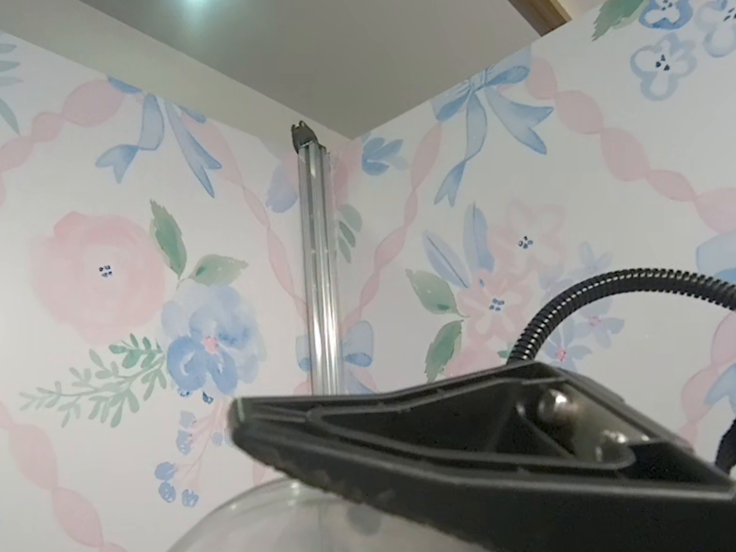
How long would a straight line from pixel column 130, row 361 to pixel column 598, row 262 be?
A: 0.339 m
B: 0.518 m
C: 1.205 m
D: 0.790 m
B: 0.518 m
Taking 1 m as the threshold, is pixel column 598, row 262 beyond it from the camera?
A: No
B: Yes
A: No
Pixel column 130, row 361 is how far from the camera?
A: 0.373 m
B: 0.111 m
C: 0.682 m
D: 0.204 m
C: 0.682 m
whats closer to the camera pixel column 507, row 104 or pixel column 310, row 180
A: pixel column 507, row 104
B: pixel column 310, row 180
A: pixel column 507, row 104
Guess how far pixel column 76, row 468 is from the lens.
A: 0.609 m
B: 0.328 m
C: 1.132 m
A: 0.609 m
distance from camera to pixel column 171, row 240?
A: 3.024 m
B: 1.518 m
C: 6.022 m
D: 0.762 m
D: 0.762 m
How far apart, point to point, are pixel column 310, row 180 and pixel column 76, row 468?
A: 0.308 m
B: 0.116 m
C: 0.189 m
D: 0.501 m
D: 0.501 m
